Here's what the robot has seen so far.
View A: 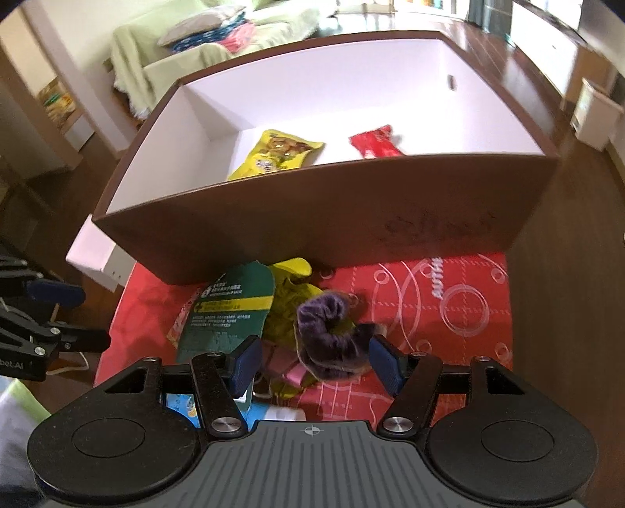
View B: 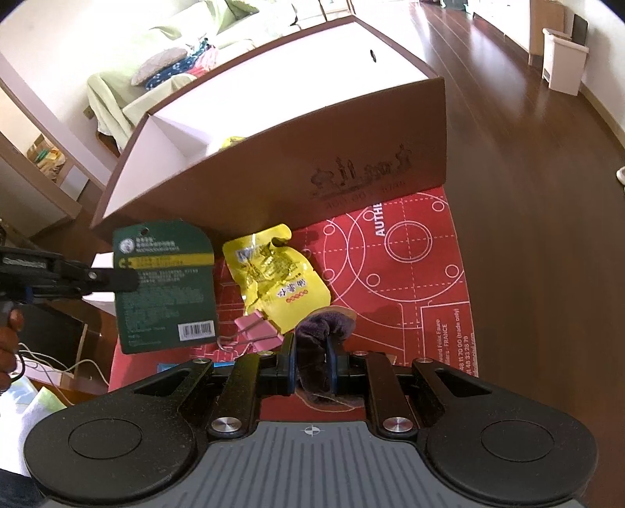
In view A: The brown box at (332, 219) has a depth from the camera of 19 cm.
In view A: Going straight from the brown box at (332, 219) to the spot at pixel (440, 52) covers 28 cm.
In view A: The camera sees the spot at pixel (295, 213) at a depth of 18 cm.
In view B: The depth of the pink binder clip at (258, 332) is 23 cm.
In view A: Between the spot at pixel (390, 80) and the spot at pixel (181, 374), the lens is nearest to the spot at pixel (181, 374).
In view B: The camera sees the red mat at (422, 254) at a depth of 23 cm.
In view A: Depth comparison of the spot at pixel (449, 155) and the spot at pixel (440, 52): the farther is the spot at pixel (440, 52).
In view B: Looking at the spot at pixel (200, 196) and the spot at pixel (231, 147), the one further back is the spot at pixel (200, 196).
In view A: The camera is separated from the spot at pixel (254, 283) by 21 cm.
